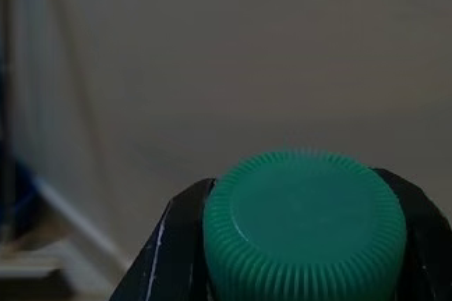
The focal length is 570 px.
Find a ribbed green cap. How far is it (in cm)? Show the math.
Pixel: (304, 229)
Opposite edges: (205, 253), (402, 253)
Size in the image = 402 - 205 = 197 px
True size ≈ 2.5 cm
Distance = focal length * true size / size in the image = 570 * 2.5 / 197 = 7.2 cm
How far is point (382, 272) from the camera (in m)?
0.070
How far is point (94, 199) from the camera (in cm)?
101.9
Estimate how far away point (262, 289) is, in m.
0.068
